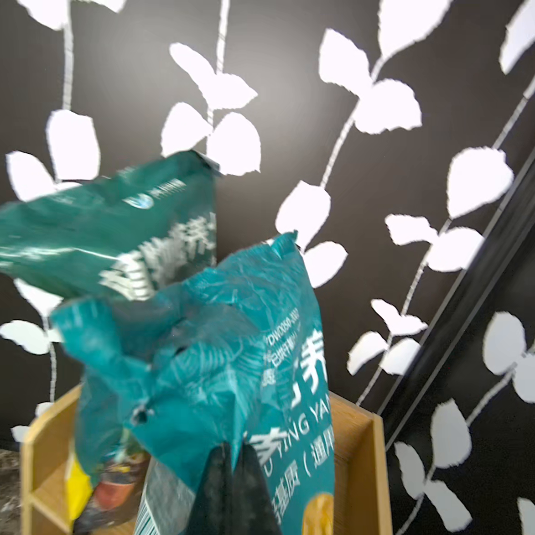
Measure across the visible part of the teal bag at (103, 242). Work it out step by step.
Physical size ≈ 17.5 cm
Endpoints: (4, 273), (213, 210)
Size in pixels = sqrt((213 - 4)^2 + (273 - 210)^2) = 218 px
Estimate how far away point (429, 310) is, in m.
0.545
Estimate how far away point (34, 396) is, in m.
0.623
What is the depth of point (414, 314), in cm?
54.8
